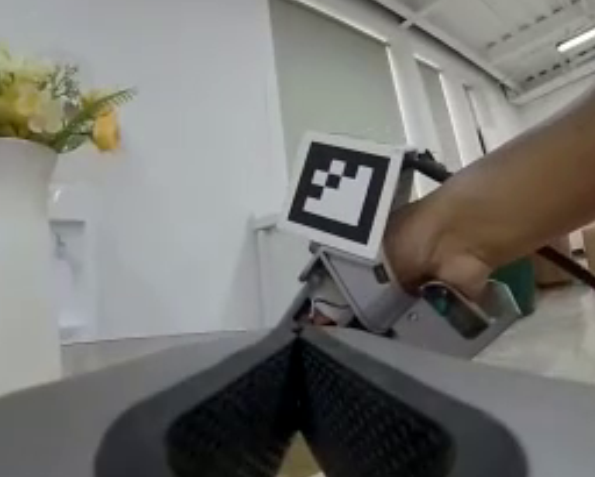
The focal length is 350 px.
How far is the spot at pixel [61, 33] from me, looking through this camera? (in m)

1.2 m

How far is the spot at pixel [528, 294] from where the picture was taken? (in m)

2.1 m

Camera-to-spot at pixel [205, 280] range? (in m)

1.5 m

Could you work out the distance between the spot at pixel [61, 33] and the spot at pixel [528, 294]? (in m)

3.0 m

